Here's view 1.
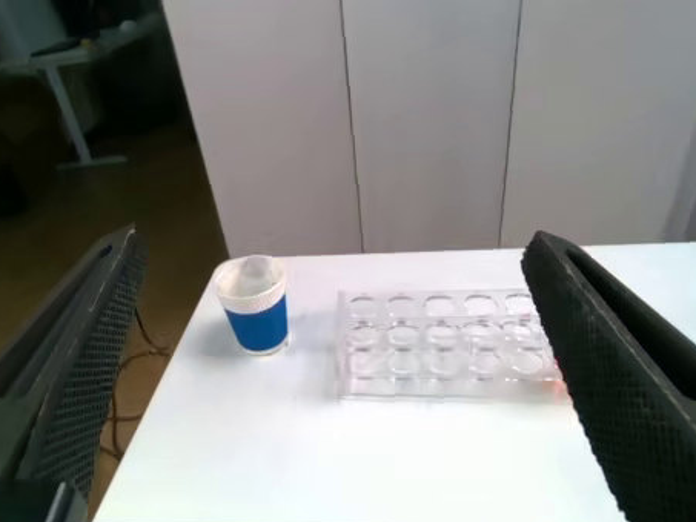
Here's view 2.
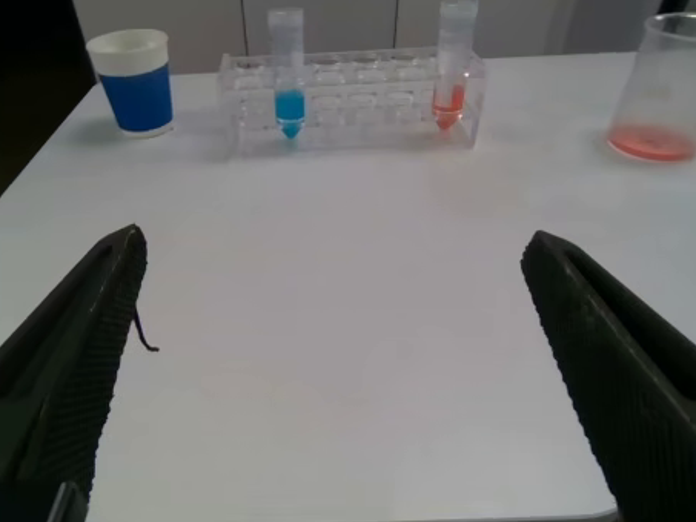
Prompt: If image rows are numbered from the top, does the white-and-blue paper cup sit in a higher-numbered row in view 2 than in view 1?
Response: no

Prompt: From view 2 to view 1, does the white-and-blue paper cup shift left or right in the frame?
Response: right

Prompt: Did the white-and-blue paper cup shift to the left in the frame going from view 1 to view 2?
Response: yes

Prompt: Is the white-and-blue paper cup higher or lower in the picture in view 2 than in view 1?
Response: higher

